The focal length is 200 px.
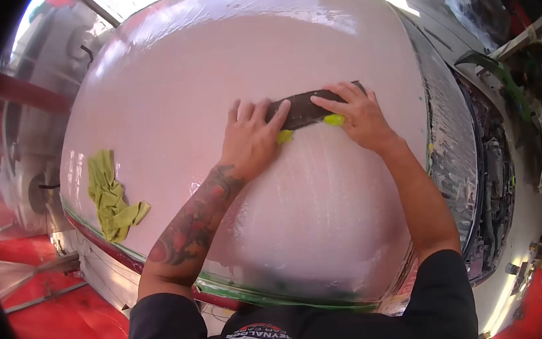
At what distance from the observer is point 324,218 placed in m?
0.35

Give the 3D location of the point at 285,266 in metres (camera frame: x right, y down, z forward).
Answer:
(0.026, 0.180, 0.346)

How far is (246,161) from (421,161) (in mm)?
386

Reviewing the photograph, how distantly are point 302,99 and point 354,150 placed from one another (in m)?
0.14

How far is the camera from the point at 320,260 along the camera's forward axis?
0.34 metres

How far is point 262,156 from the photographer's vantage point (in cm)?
30.5

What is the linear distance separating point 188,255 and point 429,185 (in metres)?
0.39

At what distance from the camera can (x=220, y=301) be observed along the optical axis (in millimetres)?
365

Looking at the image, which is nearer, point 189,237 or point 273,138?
point 189,237

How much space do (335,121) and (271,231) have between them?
22.7cm

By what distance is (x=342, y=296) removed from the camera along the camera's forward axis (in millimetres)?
342

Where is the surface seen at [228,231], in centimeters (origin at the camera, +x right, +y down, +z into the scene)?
(-8.1, 11.6, 35.9)

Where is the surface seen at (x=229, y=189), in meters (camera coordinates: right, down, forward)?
(-0.060, 0.028, 0.289)

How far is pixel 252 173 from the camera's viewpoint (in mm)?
305

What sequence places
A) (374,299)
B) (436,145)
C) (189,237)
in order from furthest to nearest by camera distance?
(436,145)
(374,299)
(189,237)

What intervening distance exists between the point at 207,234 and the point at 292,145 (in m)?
0.21

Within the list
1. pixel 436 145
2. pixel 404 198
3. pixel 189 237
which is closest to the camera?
pixel 189 237

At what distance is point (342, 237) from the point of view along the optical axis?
34.7 cm

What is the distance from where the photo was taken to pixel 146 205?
1.236ft

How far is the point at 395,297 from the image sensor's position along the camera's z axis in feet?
1.25

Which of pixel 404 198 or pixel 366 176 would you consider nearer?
pixel 404 198

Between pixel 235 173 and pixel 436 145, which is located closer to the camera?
pixel 235 173

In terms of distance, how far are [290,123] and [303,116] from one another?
0.03 m
